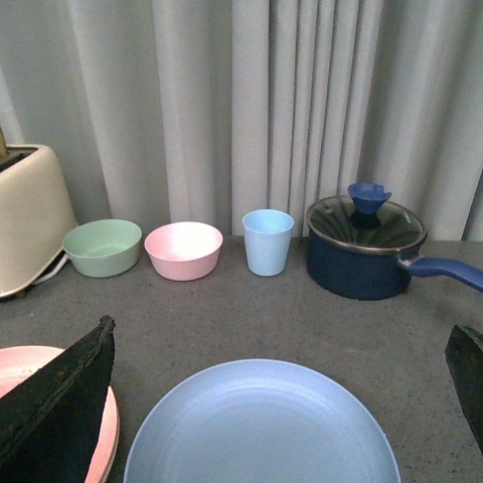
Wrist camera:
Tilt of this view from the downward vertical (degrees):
60°
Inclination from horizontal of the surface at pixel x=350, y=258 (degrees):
84°
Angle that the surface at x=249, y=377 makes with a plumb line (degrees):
52°
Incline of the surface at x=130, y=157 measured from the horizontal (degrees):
89°
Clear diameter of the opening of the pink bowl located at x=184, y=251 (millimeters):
106 mm
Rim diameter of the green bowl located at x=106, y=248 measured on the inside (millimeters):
109 mm
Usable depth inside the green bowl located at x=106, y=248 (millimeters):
36 mm
